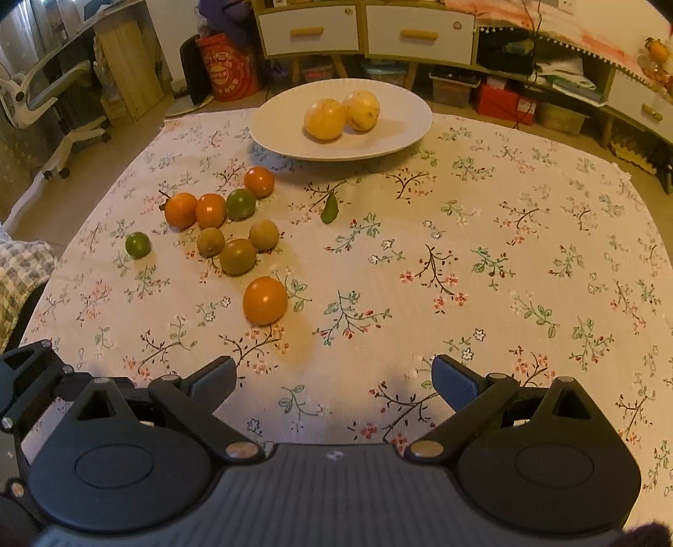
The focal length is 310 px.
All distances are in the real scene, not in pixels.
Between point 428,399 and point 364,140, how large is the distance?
0.289m

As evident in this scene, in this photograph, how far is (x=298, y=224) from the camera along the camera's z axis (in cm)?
28.7

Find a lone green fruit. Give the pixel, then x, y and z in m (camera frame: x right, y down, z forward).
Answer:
(138, 245), at (-0.199, -0.041, 0.272)

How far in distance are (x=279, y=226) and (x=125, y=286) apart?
170 millimetres

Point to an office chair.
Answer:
(50,105)

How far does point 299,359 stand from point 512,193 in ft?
0.860

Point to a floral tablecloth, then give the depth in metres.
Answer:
[462, 252], 0.243 metres

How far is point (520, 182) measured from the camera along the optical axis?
285 mm

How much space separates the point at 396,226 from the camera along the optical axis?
0.863ft

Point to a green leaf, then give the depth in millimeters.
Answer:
[329,208], 288 millimeters

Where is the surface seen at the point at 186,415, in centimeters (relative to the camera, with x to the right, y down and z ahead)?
(-3.6, 3.1, 6.6)

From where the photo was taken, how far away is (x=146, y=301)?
25.4 cm

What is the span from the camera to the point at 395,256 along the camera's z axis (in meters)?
0.246

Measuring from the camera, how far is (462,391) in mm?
100

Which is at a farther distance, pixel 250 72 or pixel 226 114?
pixel 250 72

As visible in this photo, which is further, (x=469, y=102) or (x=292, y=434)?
(x=469, y=102)

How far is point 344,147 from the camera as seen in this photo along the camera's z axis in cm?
33.2

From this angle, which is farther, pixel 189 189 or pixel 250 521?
pixel 189 189

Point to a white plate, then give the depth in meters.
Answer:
[269, 134], 0.321 meters

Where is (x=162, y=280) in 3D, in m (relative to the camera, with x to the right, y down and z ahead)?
(-0.162, -0.005, 0.264)

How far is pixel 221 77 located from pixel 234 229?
1230mm

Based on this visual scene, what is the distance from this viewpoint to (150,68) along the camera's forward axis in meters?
1.247
